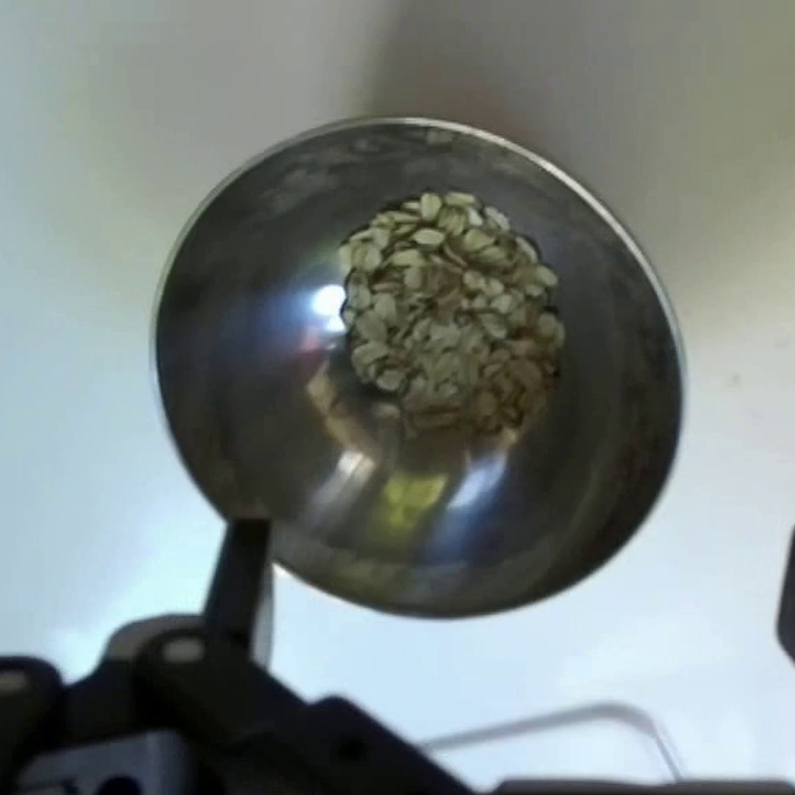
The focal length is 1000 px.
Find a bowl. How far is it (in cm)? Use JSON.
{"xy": [441, 525], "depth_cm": 25.5}
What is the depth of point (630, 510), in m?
0.221
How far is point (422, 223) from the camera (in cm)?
25.7
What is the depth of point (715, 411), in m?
0.264
